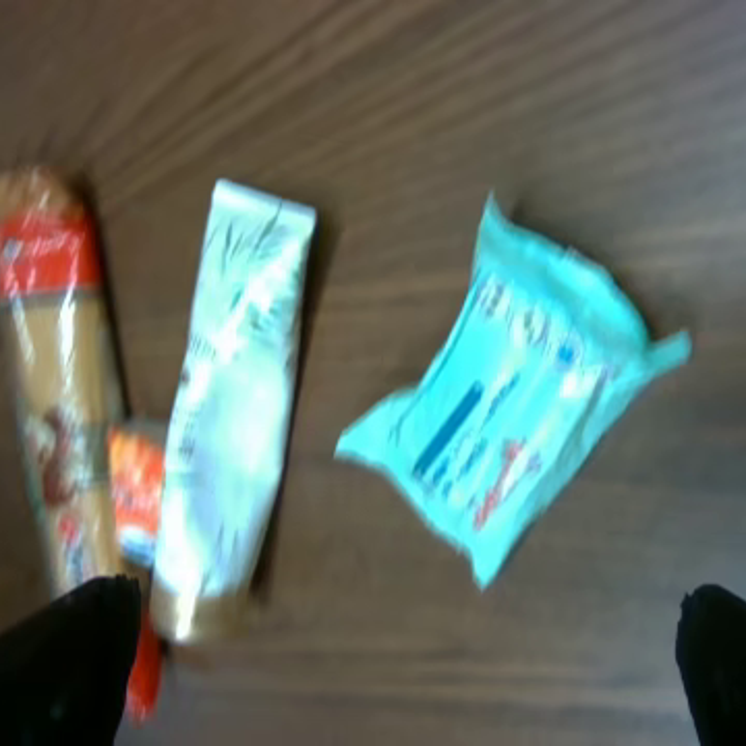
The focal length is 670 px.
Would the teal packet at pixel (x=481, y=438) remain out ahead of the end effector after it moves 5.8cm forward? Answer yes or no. yes
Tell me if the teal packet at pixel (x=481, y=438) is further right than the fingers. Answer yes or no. yes
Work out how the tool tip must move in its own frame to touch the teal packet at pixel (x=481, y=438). 2.5cm to the right, 4.9cm down, 13.4cm forward
